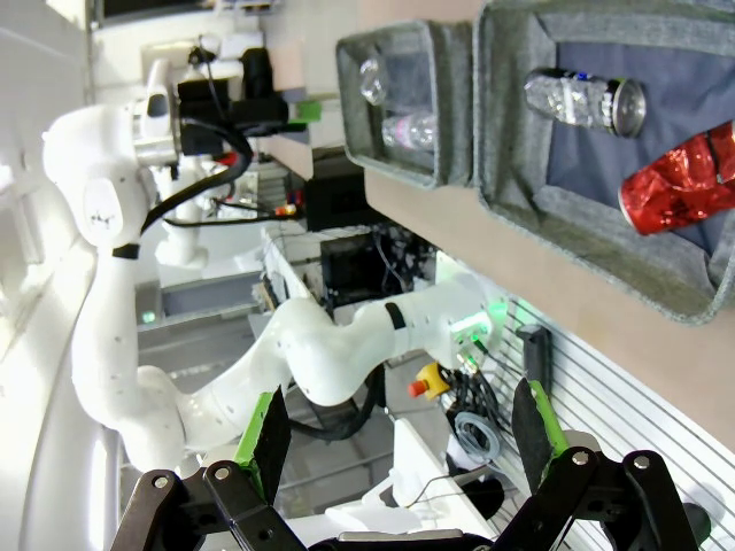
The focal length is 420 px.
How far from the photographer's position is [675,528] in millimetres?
69

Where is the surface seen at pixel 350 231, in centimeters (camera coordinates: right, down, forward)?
(-12.1, -39.3, 308.5)

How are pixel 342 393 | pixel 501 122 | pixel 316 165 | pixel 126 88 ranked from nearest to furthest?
pixel 501 122 < pixel 342 393 < pixel 316 165 < pixel 126 88

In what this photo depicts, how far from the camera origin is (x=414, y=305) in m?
0.78

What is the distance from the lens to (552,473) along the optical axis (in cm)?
9.6

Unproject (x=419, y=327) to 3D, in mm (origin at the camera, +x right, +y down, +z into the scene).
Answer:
(95, 78, 763)

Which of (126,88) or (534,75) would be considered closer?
(534,75)

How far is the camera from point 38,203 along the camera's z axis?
8.577 ft

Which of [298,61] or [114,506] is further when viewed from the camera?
[114,506]

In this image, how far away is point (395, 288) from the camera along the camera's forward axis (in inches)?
120.32

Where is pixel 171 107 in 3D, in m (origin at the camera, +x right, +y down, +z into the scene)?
(-0.218, -0.198, 0.407)

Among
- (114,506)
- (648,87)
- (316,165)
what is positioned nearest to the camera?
(648,87)

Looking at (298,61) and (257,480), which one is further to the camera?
(298,61)

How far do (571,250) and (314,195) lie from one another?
1532 mm

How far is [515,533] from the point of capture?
0.254ft

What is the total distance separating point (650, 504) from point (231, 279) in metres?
4.63

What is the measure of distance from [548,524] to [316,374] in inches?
23.50

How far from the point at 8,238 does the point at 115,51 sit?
2525 mm

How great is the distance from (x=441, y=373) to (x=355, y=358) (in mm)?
362

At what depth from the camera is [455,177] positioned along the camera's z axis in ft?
1.70

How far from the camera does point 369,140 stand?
0.72 metres

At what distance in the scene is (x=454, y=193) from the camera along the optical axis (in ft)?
1.96

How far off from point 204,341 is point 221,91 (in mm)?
4114
